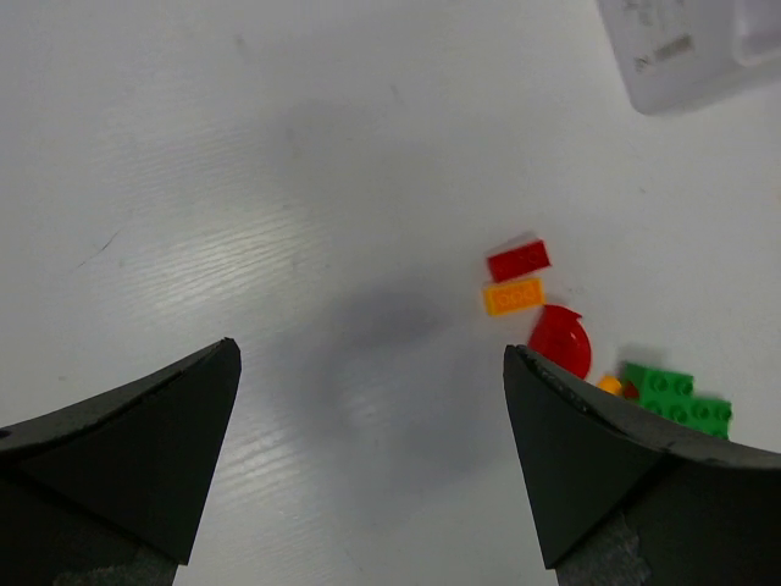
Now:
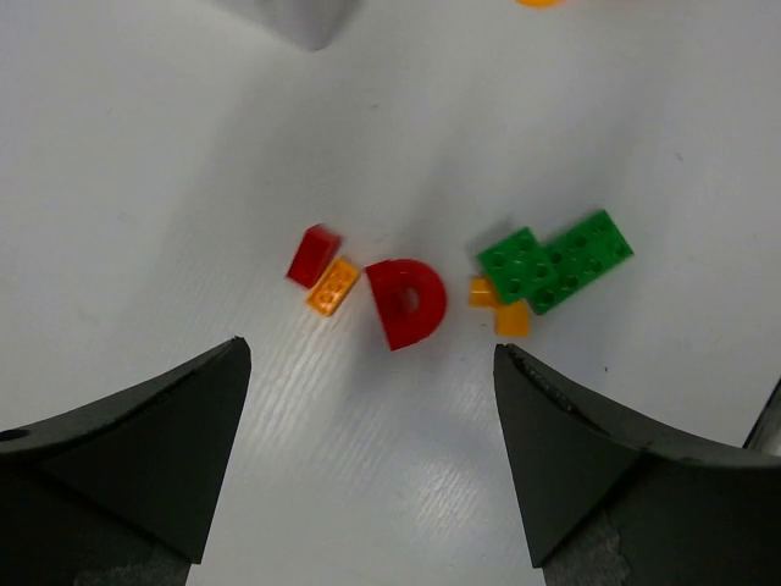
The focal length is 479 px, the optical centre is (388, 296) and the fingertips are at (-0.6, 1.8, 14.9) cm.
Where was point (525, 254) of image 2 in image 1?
[681, 395]
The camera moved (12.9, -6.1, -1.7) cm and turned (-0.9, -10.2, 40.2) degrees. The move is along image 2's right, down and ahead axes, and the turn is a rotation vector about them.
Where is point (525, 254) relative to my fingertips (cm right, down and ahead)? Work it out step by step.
Match in image 1: (681, 395)
Lens distortion: small
With the camera's turn undone = (681, 395) rotated by (0.9, 10.2, -40.2) degrees = (799, 127)
Disparity in x = 799 − 525 = 274 px
Pixels from centre = 799 − 388 = 411 px
Depth = (focal length × move right − pixels from centre × move ahead) ÷ disparity = (479 × 12.9 − 411 × (-1.7)) ÷ 274 = (6179.1 − (-698.7)) ÷ 274 = 6877.8 ÷ 274 = 25.1 cm
Right of the camera = (x − centre x) × depth ÷ focal length = (525 − 388) × 25.1 ÷ 479 = 7.2 cm
Down from the camera = (y − centre y) × depth ÷ focal length = (254 − 296) × 25.1 ÷ 479 = -2.2 cm
From the fingertips = (right, down, depth) − fingertips = (7.2, -2.2, 25.1) − (-0.6, 1.8, 14.9) = (7.8, -4.0, 10.2) cm
Between the fingers? no
